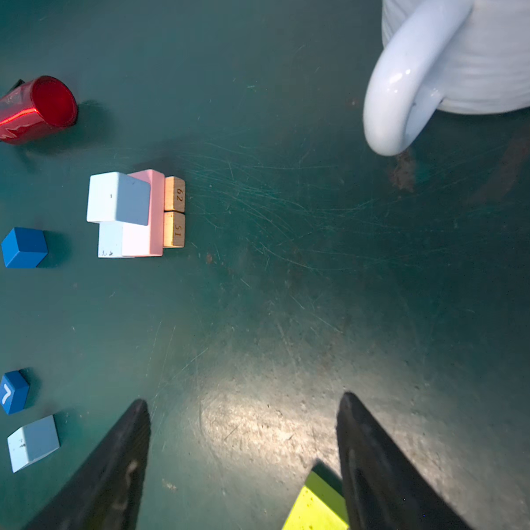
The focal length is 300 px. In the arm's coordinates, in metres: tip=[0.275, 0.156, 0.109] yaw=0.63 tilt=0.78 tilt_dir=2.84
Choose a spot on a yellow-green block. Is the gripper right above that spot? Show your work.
Yellow-green block: pixel (317, 505)
Spot straight below the gripper: (314, 353)
Error right in the picture ≈ 0.003 m
Error up in the picture ≈ -0.071 m
Picture right, in the arm's axes = (cos(yaw), sin(yaw)) = (cos(0.63), sin(0.63)) = (0.808, 0.589)
Picture up, in the arm's axes = (-sin(yaw), cos(yaw)) = (-0.589, 0.808)
Move = error right * picture right + error up * picture up = 0.003 * (0.808, 0.589) + (-0.071) * (-0.589, 0.808) = (0.044, -0.056) m
Target = tip + move = (0.275, 0.156) + (0.044, -0.056) = (0.319, 0.100) m
Distance to move = sqrt(0.044^2 + (-0.056)^2) = 0.071 m
Lined up (within 0.02 m)? 0.071 >= 0.02, so no
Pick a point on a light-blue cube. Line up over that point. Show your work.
Light-blue cube: pixel (117, 197)
Spot straight below the gripper: (314, 353)
Error right in the picture ≈ -0.109 m
Error up in the picture ≈ 0.092 m
Picture right, in the arm's axes = (cos(yaw), sin(yaw)) = (cos(0.63), sin(0.63)) = (0.808, 0.589)
Picture up, in the arm's axes = (-sin(yaw), cos(yaw)) = (-0.589, 0.808)
Move = error right * picture right + error up * picture up = -0.109 * (0.808, 0.589) + 0.092 * (-0.589, 0.808) = (-0.142, 0.010) m
Target = tip + move = (0.275, 0.156) + (-0.142, 0.010) = (0.133, 0.166) m
Distance to move = sqrt((-0.142)^2 + 0.010^2) = 0.142 m
Lined up before the move (within 0.02 m)? 0.142 >= 0.02, so no
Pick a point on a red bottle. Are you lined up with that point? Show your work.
Red bottle: pixel (28, 109)
Spot straight below the gripper: (314, 353)
Error right in the picture ≈ -0.260 m
Error up in the picture ≈ 0.198 m
Picture right, in the arm's axes = (cos(yaw), sin(yaw)) = (cos(0.63), sin(0.63)) = (0.808, 0.589)
Picture up, in the arm's axes = (-sin(yaw), cos(yaw)) = (-0.589, 0.808)
Move = error right * picture right + error up * picture up = -0.260 * (0.808, 0.589) + 0.198 * (-0.589, 0.808) = (-0.327, 0.007) m
Target = tip + move = (0.275, 0.156) + (-0.327, 0.007) = (-0.052, 0.163) m
Distance to move = sqrt((-0.327)^2 + 0.007^2) = 0.327 m
Lined up (within 0.02 m)? 0.327 >= 0.02, so no
